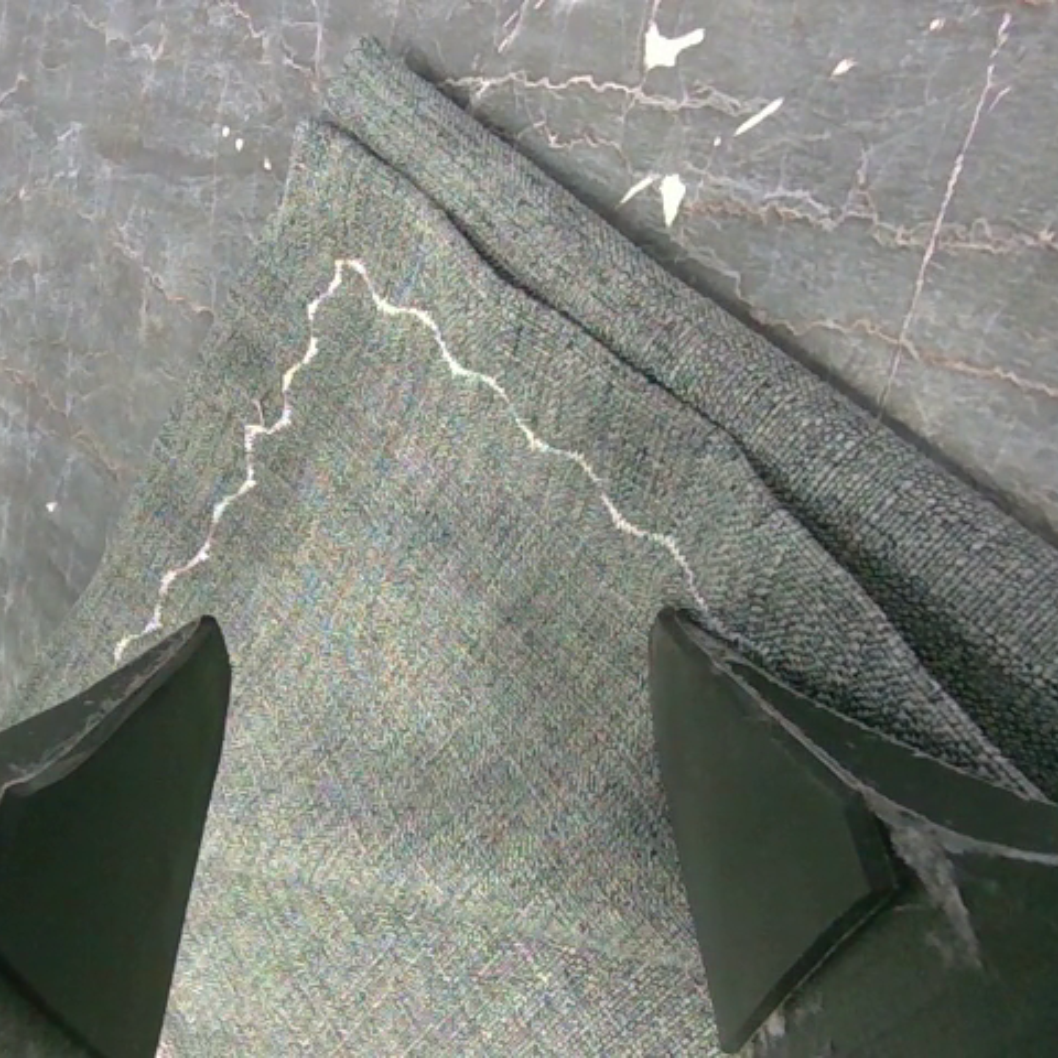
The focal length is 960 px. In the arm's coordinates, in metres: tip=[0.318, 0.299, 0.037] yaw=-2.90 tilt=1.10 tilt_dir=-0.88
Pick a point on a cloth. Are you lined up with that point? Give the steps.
Cloth: at (494, 452)
Going straight down, the gripper lands at: (532, 631)
Gap right in the picture: about -0.005 m
Gap up in the picture: about 0.032 m
Picture right, in the arm's axes = (cos(yaw), sin(yaw)) = (cos(-2.90), sin(-2.90)) = (-0.971, -0.239)
Picture up, in the arm's axes = (-sin(yaw), cos(yaw)) = (0.239, -0.971)
Move = gap right * picture right + gap up * picture up = -0.005 * (-0.971, -0.239) + 0.032 * (0.239, -0.971) = (0.013, -0.030) m
Goal = tip + move = (0.318, 0.299) + (0.013, -0.030) = (0.331, 0.269) m
Distance to move = sqrt(0.013^2 + (-0.030)^2) = 0.033 m
Lined up (within 0.02 m)? 0.033 >= 0.02, so no
